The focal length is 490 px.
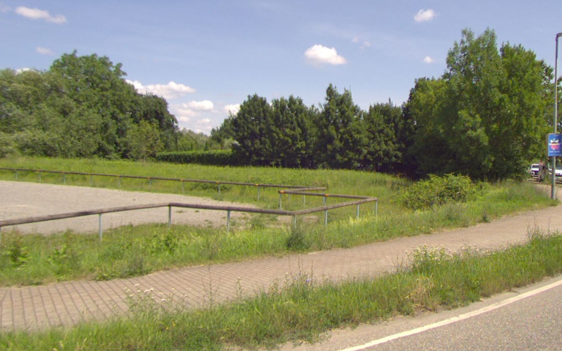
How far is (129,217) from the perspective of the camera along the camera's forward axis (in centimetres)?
1978

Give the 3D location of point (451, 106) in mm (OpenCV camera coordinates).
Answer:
(10761, -4138, 29914)

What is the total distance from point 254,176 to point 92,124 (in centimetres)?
5027

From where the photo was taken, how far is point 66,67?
81826 mm

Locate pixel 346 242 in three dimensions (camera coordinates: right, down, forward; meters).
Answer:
(1.35, 1.33, 9.94)

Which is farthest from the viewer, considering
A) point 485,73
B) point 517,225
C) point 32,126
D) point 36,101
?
point 36,101

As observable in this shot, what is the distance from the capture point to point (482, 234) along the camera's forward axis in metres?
11.0

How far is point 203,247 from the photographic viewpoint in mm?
8929

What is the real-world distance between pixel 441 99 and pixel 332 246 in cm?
2784

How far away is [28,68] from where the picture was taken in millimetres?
73862

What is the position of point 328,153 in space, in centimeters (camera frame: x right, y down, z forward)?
(543, -242, 5493)

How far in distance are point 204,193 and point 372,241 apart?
2291cm

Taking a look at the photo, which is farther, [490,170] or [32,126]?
[32,126]

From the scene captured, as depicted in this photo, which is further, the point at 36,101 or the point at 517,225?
the point at 36,101

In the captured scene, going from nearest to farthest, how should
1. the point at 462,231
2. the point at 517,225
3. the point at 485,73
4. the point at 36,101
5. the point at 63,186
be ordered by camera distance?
the point at 462,231 < the point at 517,225 < the point at 485,73 < the point at 63,186 < the point at 36,101

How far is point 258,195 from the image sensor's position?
1301 inches

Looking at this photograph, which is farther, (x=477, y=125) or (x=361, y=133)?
(x=361, y=133)

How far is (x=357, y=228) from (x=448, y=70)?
74.6 ft

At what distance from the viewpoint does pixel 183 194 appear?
99.4 feet

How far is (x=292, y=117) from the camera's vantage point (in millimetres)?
60579

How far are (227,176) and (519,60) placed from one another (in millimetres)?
21609

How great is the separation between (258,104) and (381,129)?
19.7 m

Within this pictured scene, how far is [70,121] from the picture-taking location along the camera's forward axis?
245 feet
